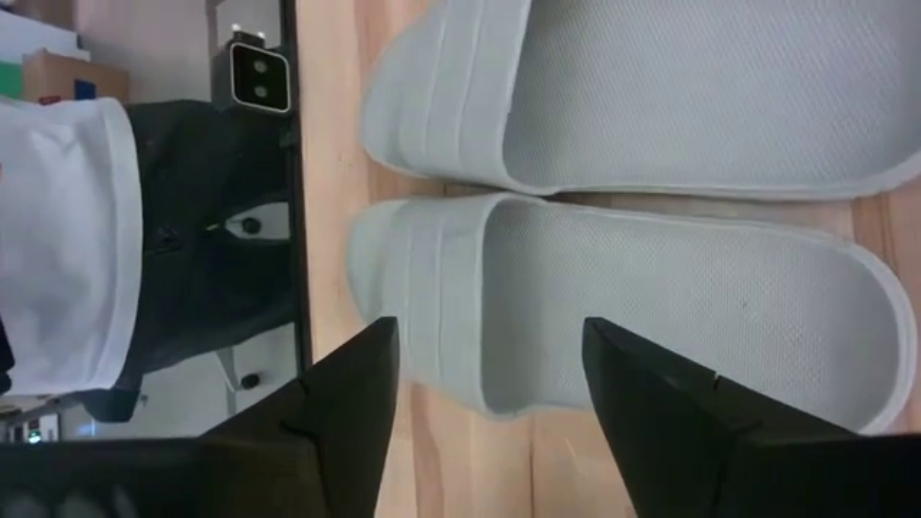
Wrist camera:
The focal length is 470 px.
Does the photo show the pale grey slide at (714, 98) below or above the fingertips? above
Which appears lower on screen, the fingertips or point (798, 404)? point (798, 404)
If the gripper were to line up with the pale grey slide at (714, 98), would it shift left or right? right
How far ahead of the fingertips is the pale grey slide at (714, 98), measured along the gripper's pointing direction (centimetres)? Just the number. 9.2
